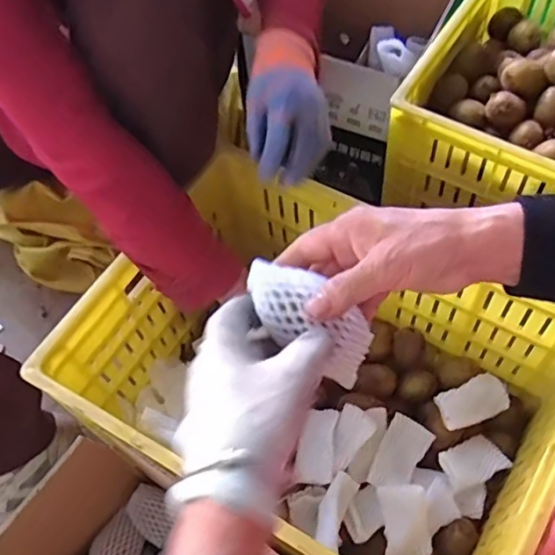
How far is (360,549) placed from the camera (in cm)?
61.3

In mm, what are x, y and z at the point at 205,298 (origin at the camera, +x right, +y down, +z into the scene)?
(-80, 28, 666)

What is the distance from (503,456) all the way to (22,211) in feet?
2.29

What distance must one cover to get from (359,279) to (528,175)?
44.8 cm

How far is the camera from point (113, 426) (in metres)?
0.53

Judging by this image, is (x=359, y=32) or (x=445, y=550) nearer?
(x=445, y=550)

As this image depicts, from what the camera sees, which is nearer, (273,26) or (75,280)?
(273,26)

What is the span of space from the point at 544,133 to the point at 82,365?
2.037ft

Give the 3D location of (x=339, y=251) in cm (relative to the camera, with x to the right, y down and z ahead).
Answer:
(4.1, -1.4, 37.7)

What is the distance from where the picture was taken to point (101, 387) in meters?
0.68

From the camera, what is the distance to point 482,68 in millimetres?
835

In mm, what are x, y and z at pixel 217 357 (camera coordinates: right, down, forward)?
(-31, 44, 307)

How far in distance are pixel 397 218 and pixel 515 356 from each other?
0.41 meters

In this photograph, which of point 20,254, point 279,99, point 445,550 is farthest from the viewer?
point 20,254

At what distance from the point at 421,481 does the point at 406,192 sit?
40.0cm

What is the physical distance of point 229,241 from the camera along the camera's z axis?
0.77m

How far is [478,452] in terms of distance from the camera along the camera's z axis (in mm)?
648

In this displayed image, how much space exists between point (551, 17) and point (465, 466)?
0.70m

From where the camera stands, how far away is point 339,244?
372mm

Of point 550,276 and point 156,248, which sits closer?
point 550,276

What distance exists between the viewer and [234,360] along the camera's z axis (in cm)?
30.3

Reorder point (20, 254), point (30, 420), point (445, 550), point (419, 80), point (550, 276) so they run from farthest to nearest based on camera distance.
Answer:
point (20, 254)
point (419, 80)
point (30, 420)
point (445, 550)
point (550, 276)

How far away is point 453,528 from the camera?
2.030 ft
